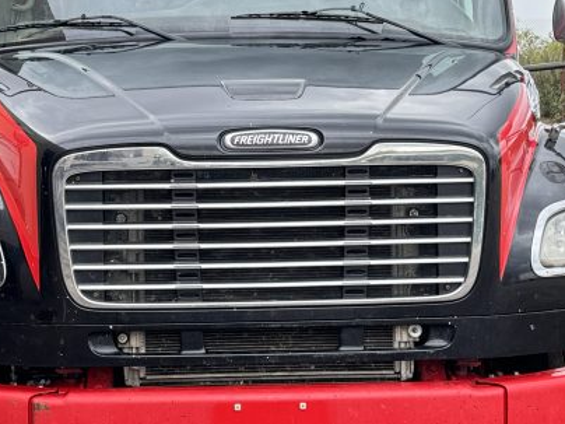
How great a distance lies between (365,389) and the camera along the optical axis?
135 inches

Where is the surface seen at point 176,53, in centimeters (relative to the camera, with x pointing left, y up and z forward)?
(35, 53, 417)

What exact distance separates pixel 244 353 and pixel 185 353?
167mm

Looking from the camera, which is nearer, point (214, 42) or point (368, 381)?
point (368, 381)

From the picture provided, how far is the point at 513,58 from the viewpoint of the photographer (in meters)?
4.67

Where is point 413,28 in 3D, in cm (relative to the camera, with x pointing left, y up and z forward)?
(-48, 67, 458)

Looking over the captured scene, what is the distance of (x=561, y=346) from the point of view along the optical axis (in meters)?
3.63

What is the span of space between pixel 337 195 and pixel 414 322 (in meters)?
0.42

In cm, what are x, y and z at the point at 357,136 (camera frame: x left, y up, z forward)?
(-21, 21, 345)

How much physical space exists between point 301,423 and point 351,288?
0.40m

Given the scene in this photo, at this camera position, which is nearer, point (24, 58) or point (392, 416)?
point (392, 416)

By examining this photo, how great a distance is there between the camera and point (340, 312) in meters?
3.48

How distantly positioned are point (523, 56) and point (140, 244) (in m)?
26.7

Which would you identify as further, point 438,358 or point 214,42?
point 214,42

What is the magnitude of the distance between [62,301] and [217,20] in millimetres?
1477

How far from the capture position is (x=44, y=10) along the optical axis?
4.64 meters

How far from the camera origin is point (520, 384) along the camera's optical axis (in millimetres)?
3506

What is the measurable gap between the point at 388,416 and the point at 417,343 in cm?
26

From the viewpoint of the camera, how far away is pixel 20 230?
11.4 ft

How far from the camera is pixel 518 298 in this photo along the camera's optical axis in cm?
356

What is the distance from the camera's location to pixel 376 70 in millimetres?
4012
